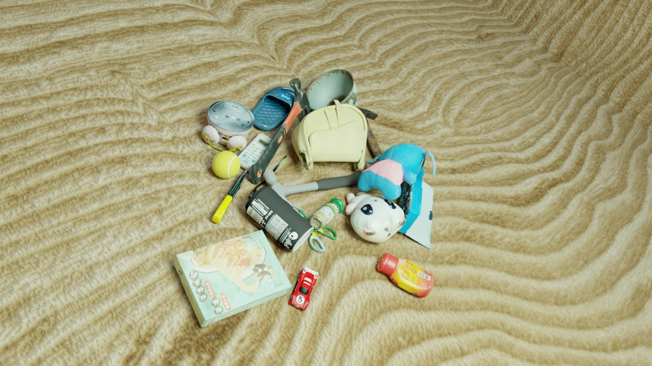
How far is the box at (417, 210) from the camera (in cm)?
126.5
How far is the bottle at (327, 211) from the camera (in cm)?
112.5
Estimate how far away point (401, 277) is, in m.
1.082
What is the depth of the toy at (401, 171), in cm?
120.2
